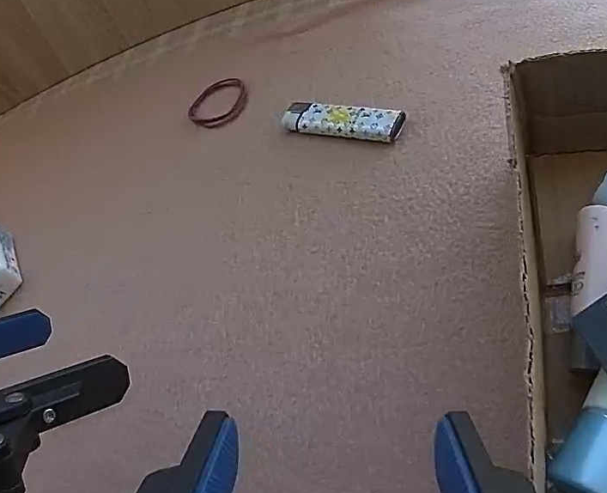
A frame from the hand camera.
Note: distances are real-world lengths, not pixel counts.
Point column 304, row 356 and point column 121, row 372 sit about 3.8 inches from each other.
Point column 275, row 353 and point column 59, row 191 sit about 11.4 inches from each other.
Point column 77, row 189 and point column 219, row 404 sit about 10.2 inches from each other.
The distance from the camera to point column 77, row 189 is 16.7 inches.
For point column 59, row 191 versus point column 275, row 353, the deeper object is point column 59, row 191.
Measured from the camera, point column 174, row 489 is 3.4 inches away.
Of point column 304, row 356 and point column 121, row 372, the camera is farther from point column 304, row 356.
